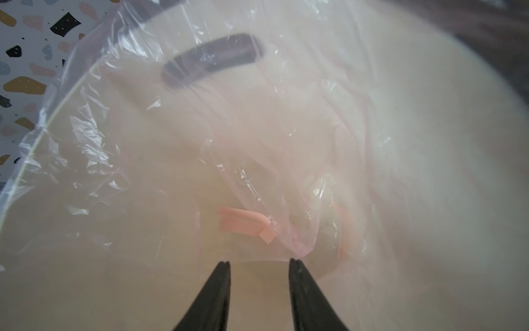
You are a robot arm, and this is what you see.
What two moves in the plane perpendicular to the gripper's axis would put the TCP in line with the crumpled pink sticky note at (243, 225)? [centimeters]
Shift 2.6 centimeters to the left and 9.7 centimeters down.
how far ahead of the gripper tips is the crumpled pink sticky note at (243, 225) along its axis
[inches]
Roughly 5.2 inches.
